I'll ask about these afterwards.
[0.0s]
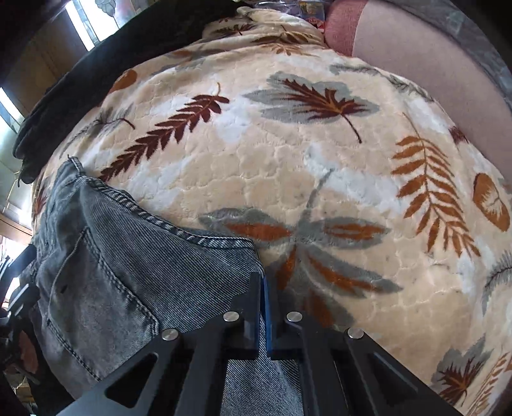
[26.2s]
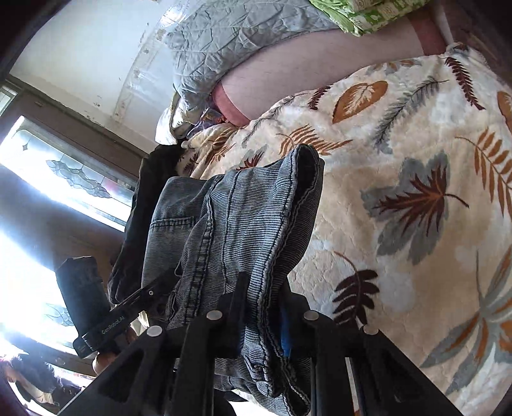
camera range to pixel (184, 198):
8.3 inches.
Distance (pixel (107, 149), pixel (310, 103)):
50.5 inches.
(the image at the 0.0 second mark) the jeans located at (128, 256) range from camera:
4.8 inches.
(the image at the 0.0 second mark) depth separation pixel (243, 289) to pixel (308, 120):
2.2 inches.
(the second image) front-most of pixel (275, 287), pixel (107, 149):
Pixel (275, 287).
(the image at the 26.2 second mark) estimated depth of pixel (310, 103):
15.8 inches.
